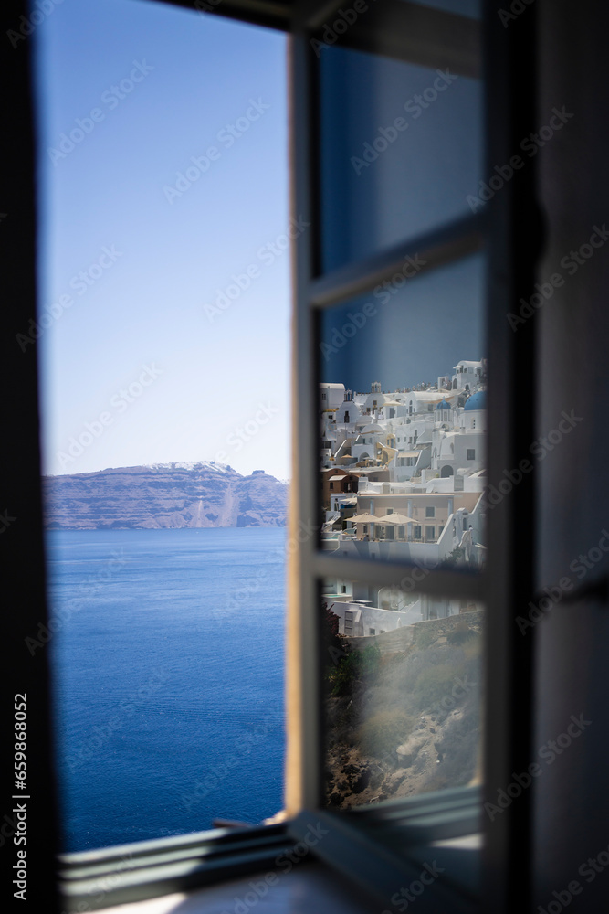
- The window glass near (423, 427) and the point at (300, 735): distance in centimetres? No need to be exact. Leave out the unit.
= 46
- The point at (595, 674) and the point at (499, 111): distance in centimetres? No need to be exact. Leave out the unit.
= 55
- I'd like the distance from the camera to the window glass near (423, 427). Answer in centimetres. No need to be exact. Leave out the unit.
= 98
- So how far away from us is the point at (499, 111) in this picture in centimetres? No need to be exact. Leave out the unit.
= 73
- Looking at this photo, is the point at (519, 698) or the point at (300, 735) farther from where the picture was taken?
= point at (300, 735)
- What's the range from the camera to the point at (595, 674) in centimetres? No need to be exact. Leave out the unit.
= 78
